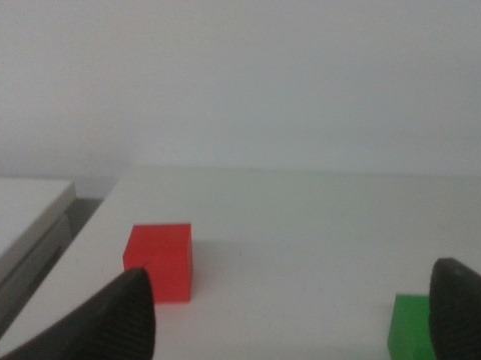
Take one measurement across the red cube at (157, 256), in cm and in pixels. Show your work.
Real span ≈ 6.8 cm
Edge pixels: (157, 224), (157, 302)
Apparent span = 302 - 224 = 78 px
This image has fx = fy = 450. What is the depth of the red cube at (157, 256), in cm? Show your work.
Distance = focal length * real span / apparent span = 450 * 6.8 / 78 = 39.2 cm
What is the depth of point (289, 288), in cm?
42.1
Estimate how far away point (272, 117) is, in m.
0.627
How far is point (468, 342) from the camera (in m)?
0.097
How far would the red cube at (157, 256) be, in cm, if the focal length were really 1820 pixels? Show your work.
Distance = focal length * real span / apparent span = 1820 * 6.8 / 78 = 158.7 cm
